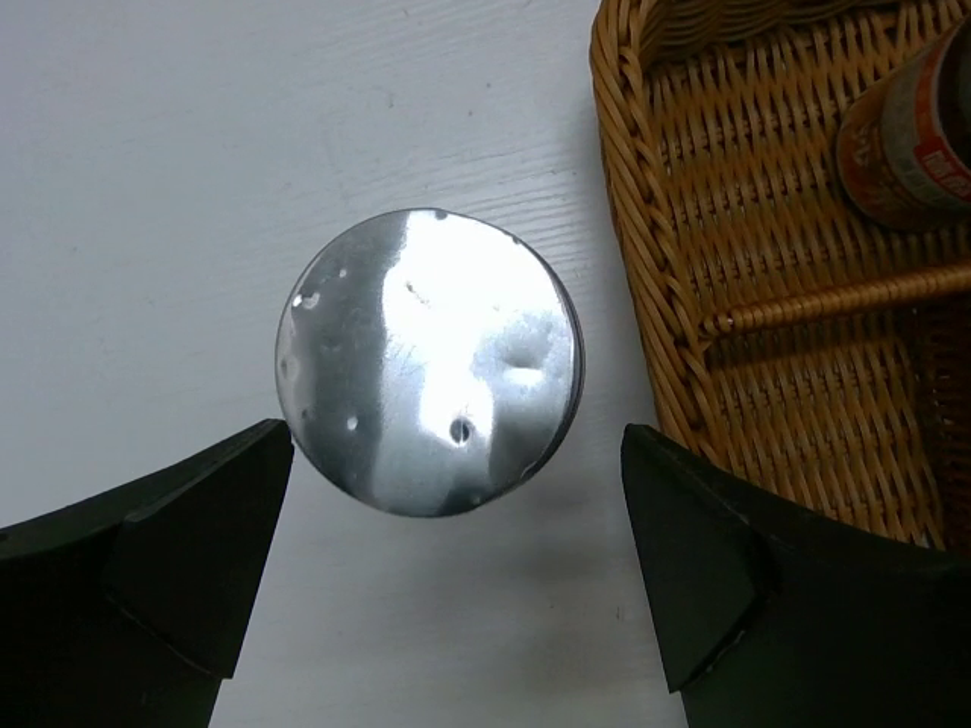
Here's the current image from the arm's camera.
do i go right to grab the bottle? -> yes
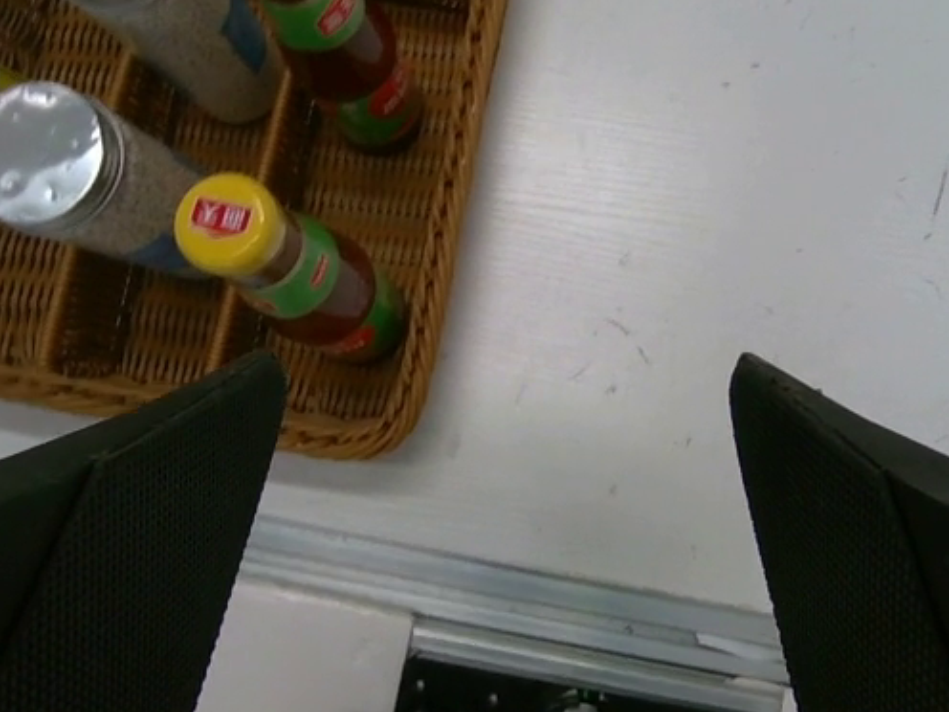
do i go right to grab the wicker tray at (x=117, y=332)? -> no
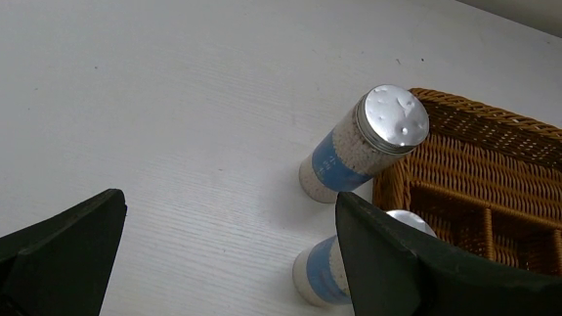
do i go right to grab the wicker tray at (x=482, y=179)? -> yes
